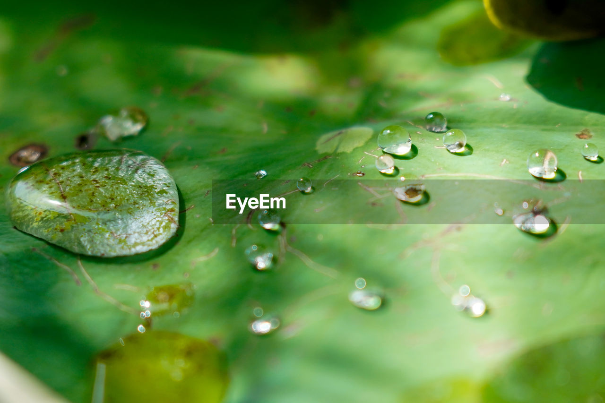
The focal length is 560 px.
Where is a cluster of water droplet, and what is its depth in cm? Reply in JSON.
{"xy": [468, 302], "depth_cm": 5.7}
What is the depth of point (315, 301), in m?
0.060
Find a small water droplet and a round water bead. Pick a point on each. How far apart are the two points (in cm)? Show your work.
Small water droplet: pixel (123, 123), depth ~ 8.5 cm
Round water bead: pixel (96, 202), depth ~ 6.9 cm
Gap across the image ~ 1.2 cm
Depth gap = 8.5 - 6.9 = 1.6 cm
Straight-line distance = sqrt(gap across the image**2 + depth gap**2) = sqrt(1.2**2 + 1.6**2) = 2.0 cm
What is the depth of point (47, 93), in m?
0.089
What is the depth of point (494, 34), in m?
0.087
